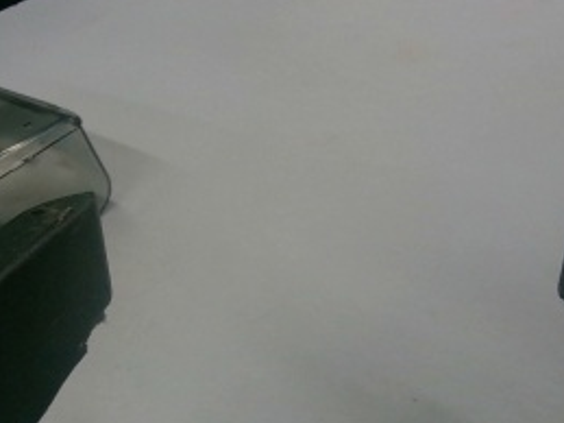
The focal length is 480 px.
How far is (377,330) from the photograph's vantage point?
0.156 m

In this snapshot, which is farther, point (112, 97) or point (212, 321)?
point (112, 97)

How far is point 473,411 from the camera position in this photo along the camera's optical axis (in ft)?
0.426

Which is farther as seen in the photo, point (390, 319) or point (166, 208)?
point (166, 208)

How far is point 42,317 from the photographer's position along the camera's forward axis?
0.229 ft

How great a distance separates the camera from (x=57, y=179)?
0.706ft

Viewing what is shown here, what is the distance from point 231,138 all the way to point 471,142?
0.126m

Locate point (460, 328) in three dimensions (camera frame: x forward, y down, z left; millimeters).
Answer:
(150, 37, -57)

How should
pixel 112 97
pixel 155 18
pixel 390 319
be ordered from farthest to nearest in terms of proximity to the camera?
pixel 155 18 > pixel 112 97 > pixel 390 319

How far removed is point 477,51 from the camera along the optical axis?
11.00 inches

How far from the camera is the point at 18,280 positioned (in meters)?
0.066

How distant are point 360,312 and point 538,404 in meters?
0.059

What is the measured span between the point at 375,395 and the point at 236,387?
1.74 inches

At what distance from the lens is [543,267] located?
0.523ft

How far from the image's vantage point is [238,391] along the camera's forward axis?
0.495 feet

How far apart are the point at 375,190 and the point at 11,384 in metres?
0.166

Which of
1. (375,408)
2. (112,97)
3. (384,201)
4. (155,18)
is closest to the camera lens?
(375,408)

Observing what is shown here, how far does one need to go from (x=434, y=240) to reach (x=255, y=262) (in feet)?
0.230

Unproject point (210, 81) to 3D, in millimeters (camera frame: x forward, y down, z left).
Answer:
(327, -89, 49)

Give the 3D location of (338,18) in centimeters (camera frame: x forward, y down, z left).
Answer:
(36.3, -14.9, -4.4)

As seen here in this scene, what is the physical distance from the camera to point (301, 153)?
24.0 cm

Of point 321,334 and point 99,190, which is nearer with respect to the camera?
point 321,334

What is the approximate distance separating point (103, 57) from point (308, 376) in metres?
0.351
